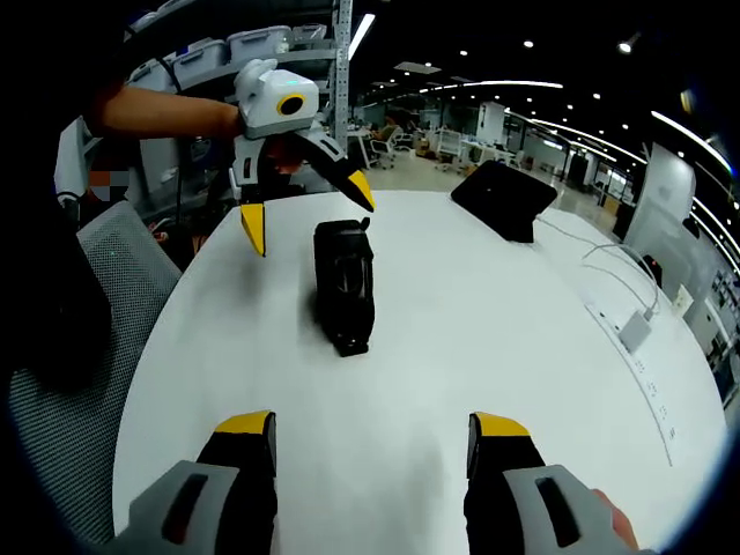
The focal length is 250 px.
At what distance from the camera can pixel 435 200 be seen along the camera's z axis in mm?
517

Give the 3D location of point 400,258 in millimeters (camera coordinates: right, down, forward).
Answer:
(36, -46, 318)

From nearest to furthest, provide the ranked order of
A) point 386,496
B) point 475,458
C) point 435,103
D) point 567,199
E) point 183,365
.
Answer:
point 475,458 → point 386,496 → point 183,365 → point 567,199 → point 435,103

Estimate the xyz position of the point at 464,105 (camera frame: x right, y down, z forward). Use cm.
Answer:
(215.6, -444.2, 423.9)

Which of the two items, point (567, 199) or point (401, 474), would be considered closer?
point (401, 474)

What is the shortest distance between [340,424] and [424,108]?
20.963ft

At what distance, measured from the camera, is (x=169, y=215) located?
91.8 centimetres

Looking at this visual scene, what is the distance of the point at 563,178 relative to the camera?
363.2 centimetres

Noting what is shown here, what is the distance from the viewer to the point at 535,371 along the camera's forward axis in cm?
18.5

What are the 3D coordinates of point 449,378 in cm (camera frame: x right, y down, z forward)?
(6.2, 6.9, 18.4)

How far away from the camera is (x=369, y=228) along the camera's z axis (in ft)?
1.269

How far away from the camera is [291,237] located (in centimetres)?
36.2

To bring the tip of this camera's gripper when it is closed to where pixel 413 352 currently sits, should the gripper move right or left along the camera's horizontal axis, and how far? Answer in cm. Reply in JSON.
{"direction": "right", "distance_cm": 3.1}

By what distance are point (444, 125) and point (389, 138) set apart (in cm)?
219.9

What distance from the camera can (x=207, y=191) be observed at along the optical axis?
0.830m

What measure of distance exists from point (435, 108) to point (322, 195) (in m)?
5.976

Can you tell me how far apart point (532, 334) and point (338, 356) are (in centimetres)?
20.1

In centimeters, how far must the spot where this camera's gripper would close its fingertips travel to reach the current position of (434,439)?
5.9

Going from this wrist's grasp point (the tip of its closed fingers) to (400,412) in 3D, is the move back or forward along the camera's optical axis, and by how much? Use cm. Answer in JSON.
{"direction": "forward", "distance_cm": 3.7}

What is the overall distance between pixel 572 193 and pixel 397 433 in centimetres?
568.9

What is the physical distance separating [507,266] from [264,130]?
13.84 inches

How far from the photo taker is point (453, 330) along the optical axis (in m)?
0.226

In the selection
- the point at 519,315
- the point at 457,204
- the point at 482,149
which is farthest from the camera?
the point at 482,149

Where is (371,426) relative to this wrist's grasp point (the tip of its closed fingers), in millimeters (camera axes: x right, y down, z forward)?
(-5, 31, 28)

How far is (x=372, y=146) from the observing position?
3.501 metres

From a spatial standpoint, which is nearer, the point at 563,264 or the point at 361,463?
the point at 361,463

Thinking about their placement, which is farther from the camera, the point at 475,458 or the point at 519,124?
the point at 519,124
